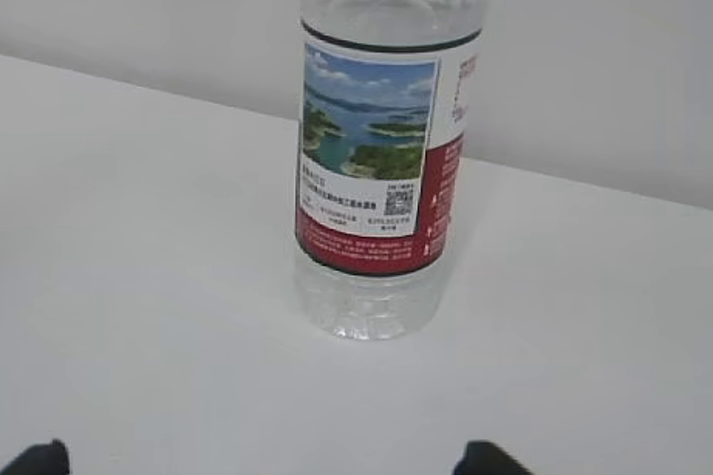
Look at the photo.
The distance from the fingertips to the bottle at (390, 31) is 17 centimeters.
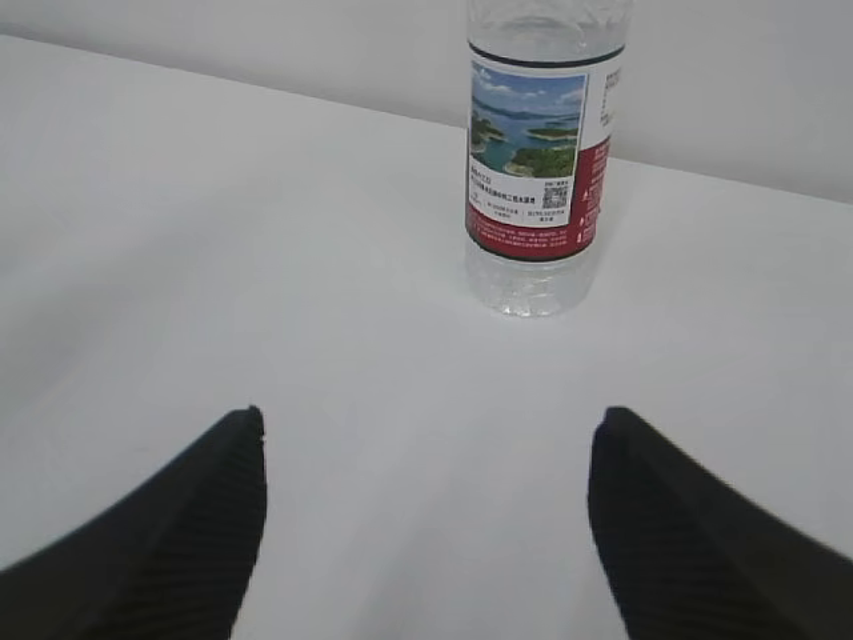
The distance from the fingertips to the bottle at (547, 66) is 17 centimeters.
